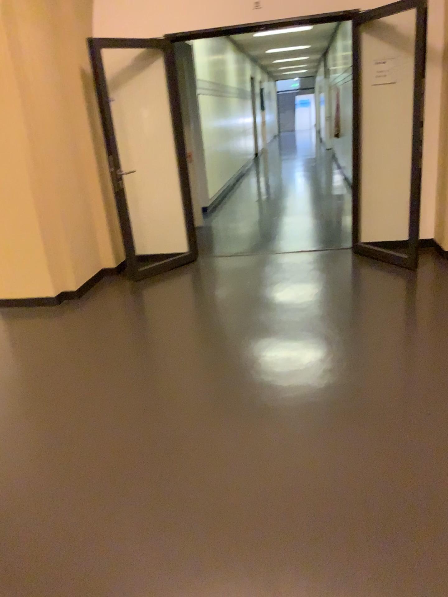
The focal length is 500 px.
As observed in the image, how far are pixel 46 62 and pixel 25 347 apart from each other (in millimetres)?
2381

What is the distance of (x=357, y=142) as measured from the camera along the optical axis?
4.81 m

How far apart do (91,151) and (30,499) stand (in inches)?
136

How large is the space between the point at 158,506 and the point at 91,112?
3.82 metres

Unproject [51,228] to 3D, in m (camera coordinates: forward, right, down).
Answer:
(4.30, -1.48, -0.55)

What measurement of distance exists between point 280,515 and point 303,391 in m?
0.91

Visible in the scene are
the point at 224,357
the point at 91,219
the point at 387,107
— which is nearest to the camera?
the point at 224,357

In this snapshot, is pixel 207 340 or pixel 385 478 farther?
pixel 207 340

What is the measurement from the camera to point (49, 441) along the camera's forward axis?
2.55 metres

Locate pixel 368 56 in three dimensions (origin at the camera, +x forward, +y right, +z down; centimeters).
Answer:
(455, 133, -215)

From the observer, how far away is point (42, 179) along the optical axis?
4168 mm

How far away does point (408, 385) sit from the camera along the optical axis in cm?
271

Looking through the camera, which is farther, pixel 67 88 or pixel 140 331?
pixel 67 88

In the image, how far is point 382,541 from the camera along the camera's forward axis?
1771 mm

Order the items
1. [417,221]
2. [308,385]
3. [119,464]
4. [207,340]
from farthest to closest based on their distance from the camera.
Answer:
1. [417,221]
2. [207,340]
3. [308,385]
4. [119,464]

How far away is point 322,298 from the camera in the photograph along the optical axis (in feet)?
13.2

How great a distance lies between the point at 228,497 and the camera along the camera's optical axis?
80.7 inches

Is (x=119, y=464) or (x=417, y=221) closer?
(x=119, y=464)

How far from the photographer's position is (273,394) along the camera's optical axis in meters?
2.76

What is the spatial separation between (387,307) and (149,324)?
181cm

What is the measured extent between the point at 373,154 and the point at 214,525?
3889mm

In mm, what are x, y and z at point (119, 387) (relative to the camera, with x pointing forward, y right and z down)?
(3002, -626, 573)

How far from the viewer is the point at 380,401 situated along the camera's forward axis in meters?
2.60
